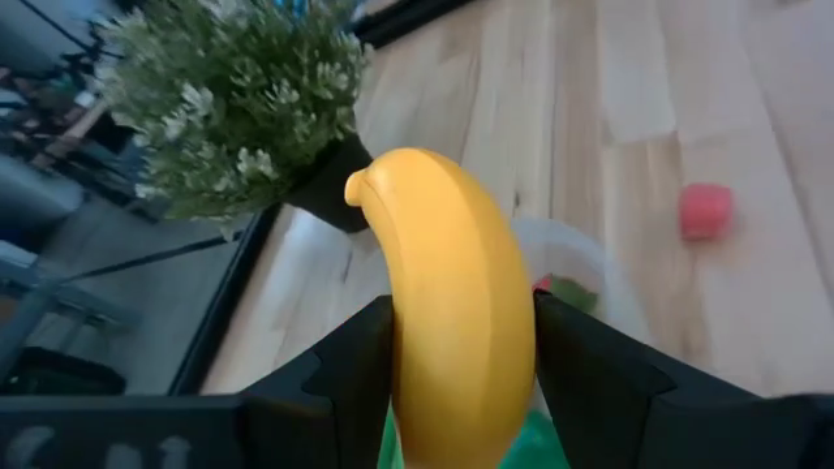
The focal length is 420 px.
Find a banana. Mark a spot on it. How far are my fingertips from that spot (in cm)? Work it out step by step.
Where the fingertips would meet: at (460, 312), depth ≈ 11.0 cm
Banana: at (464, 330), depth ≈ 8.2 cm
Ahead = object depth - fingertip depth = 8.2 - 11.0 = -2.8 cm
Right of the fingertips ≈ -0.2 cm
Down from the fingertips ≈ -0.1 cm
Total distance = √(ahead² + right² + down²) = √((-2.8)² + (-0.2)² + (-0.1)²) = 2.8 cm
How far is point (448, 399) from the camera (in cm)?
8.0
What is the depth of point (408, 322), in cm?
8.8
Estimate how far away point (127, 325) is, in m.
2.81
